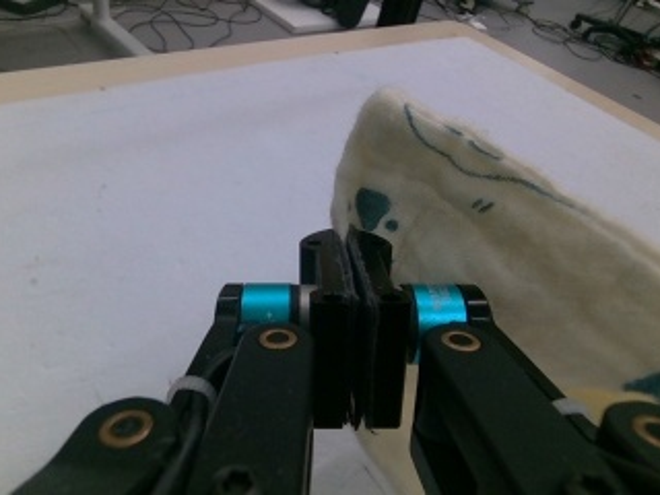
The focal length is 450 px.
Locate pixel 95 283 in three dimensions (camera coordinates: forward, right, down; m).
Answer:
(0.177, -0.096, 0.015)

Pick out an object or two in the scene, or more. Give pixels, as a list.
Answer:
- cloth (520, 238)

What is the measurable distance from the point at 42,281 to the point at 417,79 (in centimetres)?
33.1

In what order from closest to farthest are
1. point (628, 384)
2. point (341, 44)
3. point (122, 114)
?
1. point (628, 384)
2. point (122, 114)
3. point (341, 44)

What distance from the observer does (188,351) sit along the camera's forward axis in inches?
6.54

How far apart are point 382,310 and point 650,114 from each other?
2.808m

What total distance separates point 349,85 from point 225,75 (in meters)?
0.097

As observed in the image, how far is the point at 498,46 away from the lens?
527 mm

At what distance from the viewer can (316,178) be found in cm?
26.0

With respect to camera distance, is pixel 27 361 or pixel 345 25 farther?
pixel 345 25

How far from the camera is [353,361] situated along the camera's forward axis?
8.5 centimetres

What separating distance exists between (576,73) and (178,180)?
285.9cm

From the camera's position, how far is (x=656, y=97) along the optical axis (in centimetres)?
251.5

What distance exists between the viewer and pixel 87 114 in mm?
252

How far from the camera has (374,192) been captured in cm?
15.1

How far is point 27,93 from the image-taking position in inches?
10.05

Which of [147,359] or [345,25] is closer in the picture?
[147,359]

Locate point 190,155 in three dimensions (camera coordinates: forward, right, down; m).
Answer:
(0.247, -0.079, -0.052)
